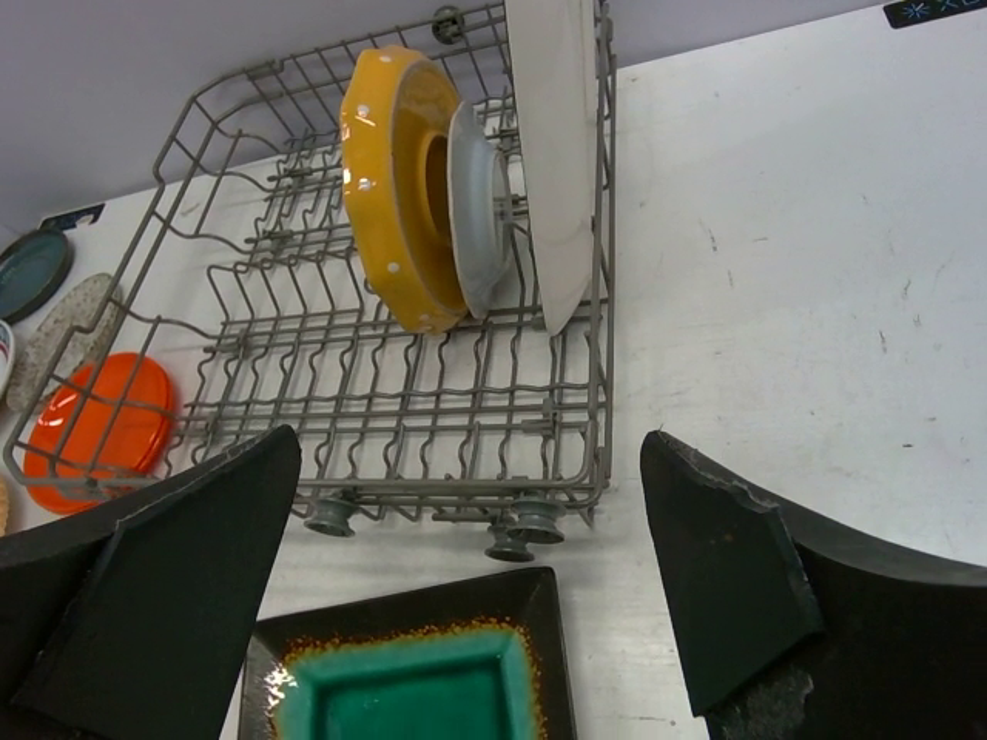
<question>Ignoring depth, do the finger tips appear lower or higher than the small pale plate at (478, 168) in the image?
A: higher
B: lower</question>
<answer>B: lower</answer>
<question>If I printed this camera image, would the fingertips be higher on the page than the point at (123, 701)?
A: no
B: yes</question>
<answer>B: yes</answer>
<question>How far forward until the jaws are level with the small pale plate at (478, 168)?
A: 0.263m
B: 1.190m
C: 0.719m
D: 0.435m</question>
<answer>A: 0.263m</answer>
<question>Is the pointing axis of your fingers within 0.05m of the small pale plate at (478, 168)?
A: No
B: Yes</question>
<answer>A: No</answer>
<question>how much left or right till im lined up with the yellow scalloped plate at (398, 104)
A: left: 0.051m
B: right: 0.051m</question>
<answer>A: left: 0.051m</answer>
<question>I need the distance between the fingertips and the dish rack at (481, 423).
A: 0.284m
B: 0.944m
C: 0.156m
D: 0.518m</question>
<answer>A: 0.284m</answer>
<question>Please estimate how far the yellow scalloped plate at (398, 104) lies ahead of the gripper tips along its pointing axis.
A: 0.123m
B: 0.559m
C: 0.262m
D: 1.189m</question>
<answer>C: 0.262m</answer>
